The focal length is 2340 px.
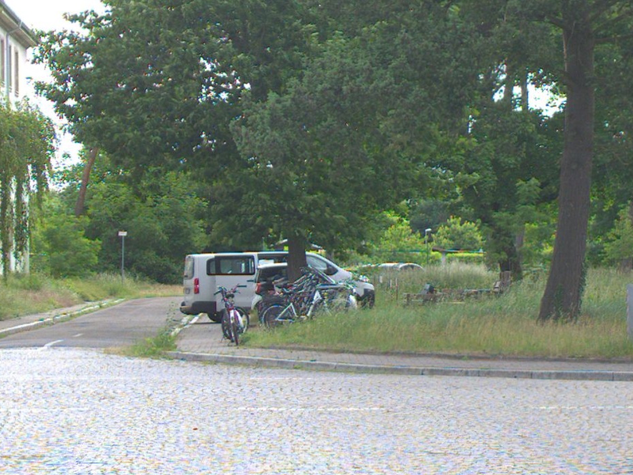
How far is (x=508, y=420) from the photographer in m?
21.9

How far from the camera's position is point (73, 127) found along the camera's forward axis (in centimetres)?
6470

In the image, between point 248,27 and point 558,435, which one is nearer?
point 558,435

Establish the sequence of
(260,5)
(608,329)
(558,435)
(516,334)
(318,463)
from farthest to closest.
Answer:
(260,5), (608,329), (516,334), (558,435), (318,463)

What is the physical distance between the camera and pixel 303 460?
17.5 metres

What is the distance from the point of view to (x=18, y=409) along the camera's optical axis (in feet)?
77.2

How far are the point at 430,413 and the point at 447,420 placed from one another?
37.1 inches

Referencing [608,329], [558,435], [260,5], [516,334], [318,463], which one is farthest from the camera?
[260,5]

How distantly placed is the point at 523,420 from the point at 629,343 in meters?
12.3

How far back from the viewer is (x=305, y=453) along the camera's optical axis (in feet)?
59.7

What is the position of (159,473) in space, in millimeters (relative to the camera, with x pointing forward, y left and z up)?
(16361, 1102, -1645)

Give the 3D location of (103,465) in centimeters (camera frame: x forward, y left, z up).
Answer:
(1708, 156, -165)

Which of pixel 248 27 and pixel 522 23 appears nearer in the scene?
pixel 522 23

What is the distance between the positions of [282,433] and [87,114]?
34219 mm

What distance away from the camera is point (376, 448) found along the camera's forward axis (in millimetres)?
18576

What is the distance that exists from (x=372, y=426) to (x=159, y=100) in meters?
32.8

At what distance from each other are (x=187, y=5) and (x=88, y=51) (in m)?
2.63

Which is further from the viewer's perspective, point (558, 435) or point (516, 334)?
point (516, 334)

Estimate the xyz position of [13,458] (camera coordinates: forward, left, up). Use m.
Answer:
(17.67, 2.30, -1.67)

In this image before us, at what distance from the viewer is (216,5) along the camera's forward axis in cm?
5080

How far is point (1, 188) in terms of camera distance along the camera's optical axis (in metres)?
63.6

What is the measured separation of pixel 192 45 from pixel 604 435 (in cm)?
3212

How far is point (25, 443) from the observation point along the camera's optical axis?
62.8ft
